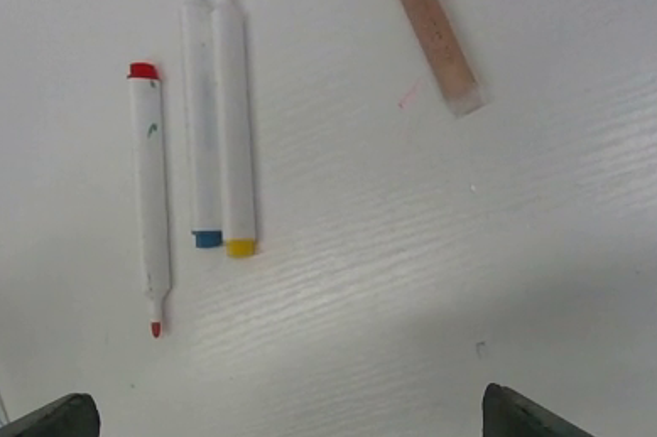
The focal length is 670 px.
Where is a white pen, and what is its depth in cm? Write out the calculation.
Pixel: (144, 86)
Endpoints: (143, 62), (161, 333)
Size in the image = sqrt((161 - 143)^2 + (333 - 62)^2) = 272 px
Physical size: about 11.1 cm
Distance = focal length * physical size / size in the image = 670 * 11.1 / 272 = 27.3 cm
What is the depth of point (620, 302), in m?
0.21
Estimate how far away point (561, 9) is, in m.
0.21
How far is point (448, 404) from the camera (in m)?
0.24
